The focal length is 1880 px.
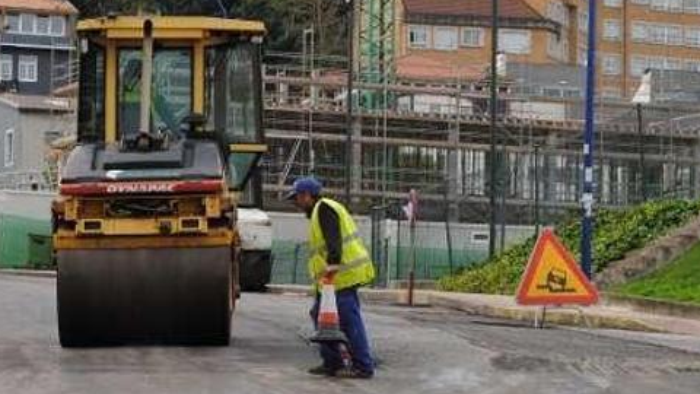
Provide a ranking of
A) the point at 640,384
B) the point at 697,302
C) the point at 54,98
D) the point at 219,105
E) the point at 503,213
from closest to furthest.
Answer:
1. the point at 640,384
2. the point at 219,105
3. the point at 697,302
4. the point at 503,213
5. the point at 54,98

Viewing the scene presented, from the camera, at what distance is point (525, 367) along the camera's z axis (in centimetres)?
1872

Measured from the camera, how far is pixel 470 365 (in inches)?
737

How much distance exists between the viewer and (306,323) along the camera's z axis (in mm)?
25020

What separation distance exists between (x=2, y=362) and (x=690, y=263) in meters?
20.4

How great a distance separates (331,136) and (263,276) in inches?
1102

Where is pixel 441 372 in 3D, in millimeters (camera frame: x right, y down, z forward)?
(860, 1661, 17815)

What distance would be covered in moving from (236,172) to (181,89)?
132cm

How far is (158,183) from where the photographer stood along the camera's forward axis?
18.7 m

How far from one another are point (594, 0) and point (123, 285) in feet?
64.4

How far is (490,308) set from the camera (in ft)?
107

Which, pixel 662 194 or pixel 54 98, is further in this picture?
pixel 54 98

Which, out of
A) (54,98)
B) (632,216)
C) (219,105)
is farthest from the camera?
(54,98)

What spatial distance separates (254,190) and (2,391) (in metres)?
7.68

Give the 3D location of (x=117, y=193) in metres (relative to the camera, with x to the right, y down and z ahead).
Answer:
(-2.33, -0.04, 18.72)

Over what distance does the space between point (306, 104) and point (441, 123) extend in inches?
225

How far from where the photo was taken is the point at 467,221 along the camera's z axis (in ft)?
215

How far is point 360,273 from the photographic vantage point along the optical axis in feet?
55.6

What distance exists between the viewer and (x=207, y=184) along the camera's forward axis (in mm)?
18719

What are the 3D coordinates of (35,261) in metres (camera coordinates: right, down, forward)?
(-10.38, 2.15, 61.60)

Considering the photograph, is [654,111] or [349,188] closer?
[349,188]

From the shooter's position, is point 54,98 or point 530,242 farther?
point 54,98

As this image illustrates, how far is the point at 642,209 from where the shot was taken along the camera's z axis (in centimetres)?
4240
